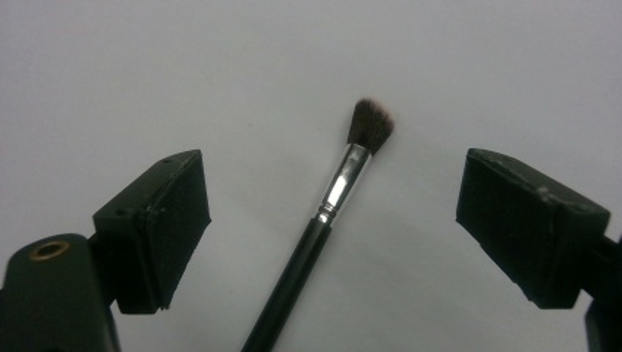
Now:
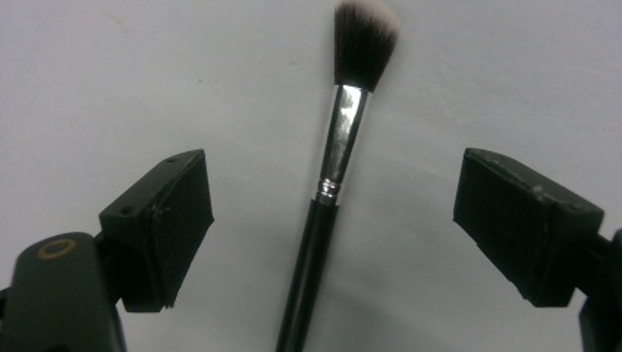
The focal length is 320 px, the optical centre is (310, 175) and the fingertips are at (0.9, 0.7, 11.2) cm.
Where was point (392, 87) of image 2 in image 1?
[385, 160]
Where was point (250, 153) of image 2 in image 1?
[270, 176]
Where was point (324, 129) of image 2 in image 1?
[333, 172]
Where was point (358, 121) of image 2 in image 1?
[359, 169]
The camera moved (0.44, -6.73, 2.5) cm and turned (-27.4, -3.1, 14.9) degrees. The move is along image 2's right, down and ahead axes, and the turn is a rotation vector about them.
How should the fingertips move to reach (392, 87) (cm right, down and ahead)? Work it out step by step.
Same point in image 1: (385, 160)
Lens distortion: small
With the camera's turn undone = (385, 160) rotated by (27.4, 3.1, -14.9) degrees = (388, -37)
Shift in y = -37 - 87 = -124 px
Pixels from centre = -37 - 175 = -212 px
Depth = (focal length * move down - pixels from centre * move ahead) / shift = (320 * (-6.73) - (-212) * 2.5) / (-124) = (-2153.6 - (-530)) / (-124) = -1623.6 / (-124) = 13.1 cm
Right of the camera = (x - centre x) * depth / focal length = (392 - 310) * 13.1 / 320 = 3.4 cm
Down from the camera = (y - centre y) * depth / focal length = (87 - 175) * 13.1 / 320 = -3.6 cm
From the fingertips = (right, down, depth) - fingertips = (3.4, -3.6, 13.1) - (0.9, 0.7, 11.2) = (2.5, -4.3, 1.9) cm
If I closed now, would that point be between the fingertips? no
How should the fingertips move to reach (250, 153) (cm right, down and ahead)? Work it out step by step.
Same point in image 1: (270, 176)
Lens distortion: small
With the camera's turn undone = (270, 176) rotated by (27.4, 3.1, -14.9) degrees = (264, 23)
Shift in y = 23 - 153 = -130 px
Pixels from centre = 23 - 175 = -152 px
Depth = (focal length * move down - pixels from centre * move ahead) / shift = (320 * (-6.73) - (-152) * 2.5) / (-130) = (-2153.6 - (-380)) / (-130) = -1773.6 / (-130) = 13.6 cm
Right of the camera = (x - centre x) * depth / focal length = (250 - 310) * 13.6 / 320 = -2.5 cm
Down from the camera = (y - centre y) * depth / focal length = (153 - 175) * 13.6 / 320 = -0.9 cm
From the fingertips = (right, down, depth) - fingertips = (-2.5, -0.9, 13.6) - (0.9, 0.7, 11.2) = (-3.4, -1.6, 2.4) cm
If I closed now, would that point be between the fingertips? no
